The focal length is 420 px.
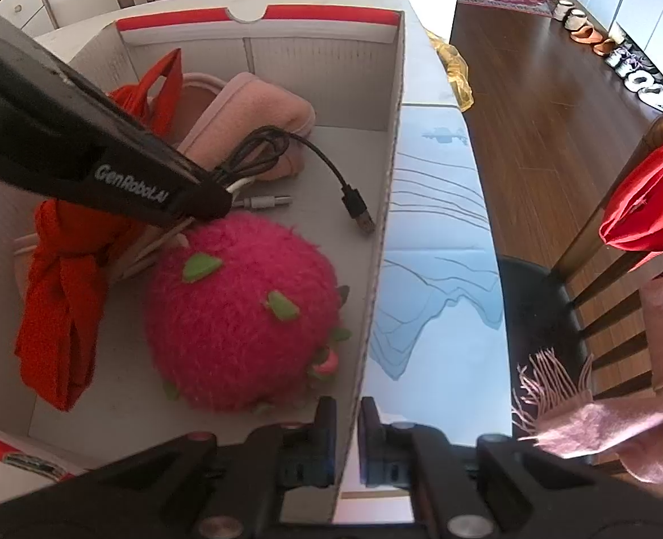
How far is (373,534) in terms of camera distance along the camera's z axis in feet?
0.187

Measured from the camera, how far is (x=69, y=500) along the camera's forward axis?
59 mm

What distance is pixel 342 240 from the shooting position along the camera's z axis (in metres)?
0.245

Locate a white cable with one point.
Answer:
[266,199]

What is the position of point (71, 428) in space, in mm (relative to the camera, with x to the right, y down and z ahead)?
(-149, 84, 192)

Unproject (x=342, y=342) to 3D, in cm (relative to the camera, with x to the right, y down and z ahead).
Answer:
(0.6, 3.6, 20.7)

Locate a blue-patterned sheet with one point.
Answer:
(437, 260)

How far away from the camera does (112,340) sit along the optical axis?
0.715ft

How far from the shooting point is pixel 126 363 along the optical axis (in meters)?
0.211

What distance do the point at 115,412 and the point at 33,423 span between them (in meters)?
0.064

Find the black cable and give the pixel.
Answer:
(322, 157)

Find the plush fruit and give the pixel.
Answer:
[237,306]

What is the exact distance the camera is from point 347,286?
0.740ft

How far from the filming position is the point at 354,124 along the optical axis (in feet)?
0.957

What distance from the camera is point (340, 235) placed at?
24.8 centimetres
